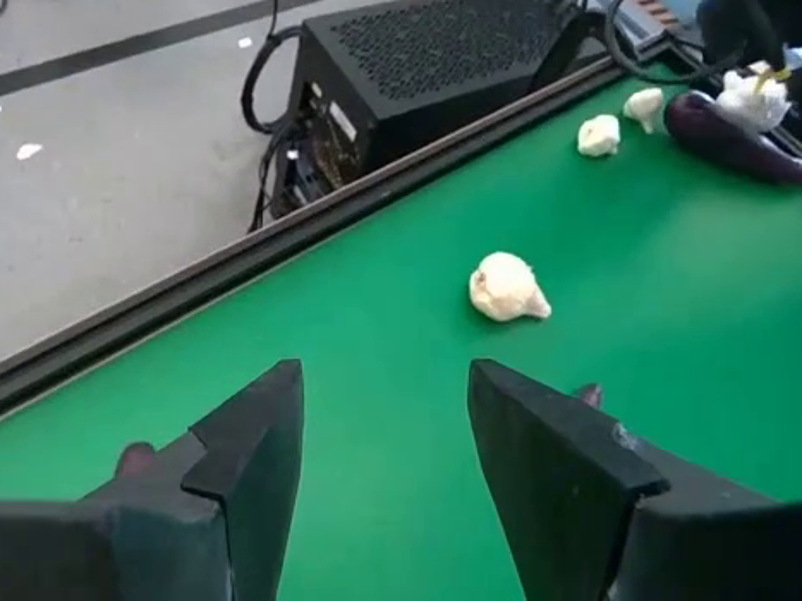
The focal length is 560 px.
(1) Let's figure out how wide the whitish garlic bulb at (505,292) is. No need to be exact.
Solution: about 5 cm
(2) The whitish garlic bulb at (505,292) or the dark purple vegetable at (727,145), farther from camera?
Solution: the dark purple vegetable
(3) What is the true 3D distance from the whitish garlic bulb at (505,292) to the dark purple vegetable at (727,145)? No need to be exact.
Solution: about 32 cm
